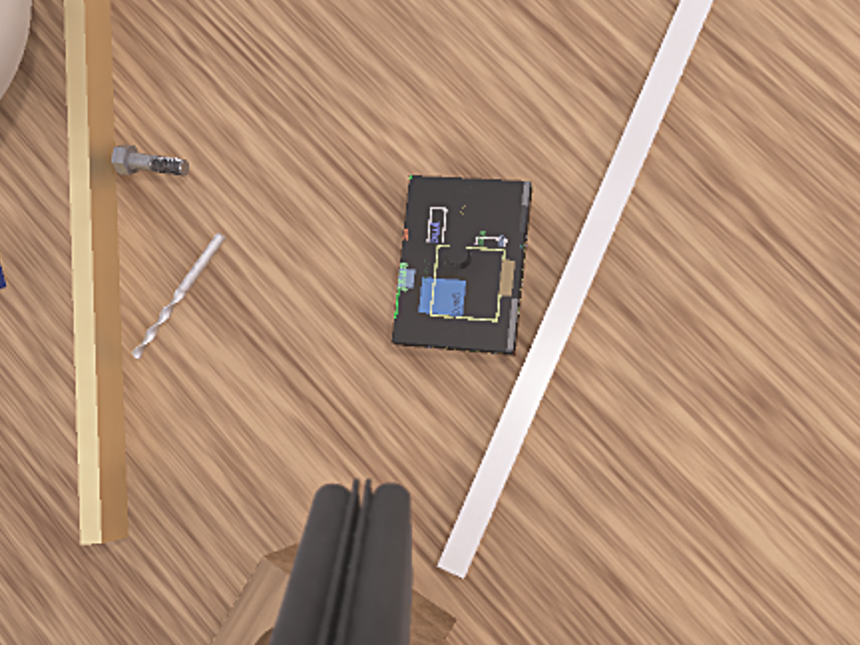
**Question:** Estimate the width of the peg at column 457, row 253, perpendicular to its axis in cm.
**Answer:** 0.9 cm

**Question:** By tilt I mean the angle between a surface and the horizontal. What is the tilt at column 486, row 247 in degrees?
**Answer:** 0°

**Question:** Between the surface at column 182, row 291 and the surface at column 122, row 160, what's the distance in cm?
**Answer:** 6.7 cm

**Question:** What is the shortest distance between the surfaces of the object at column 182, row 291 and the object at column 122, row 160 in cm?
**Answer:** 3.1 cm

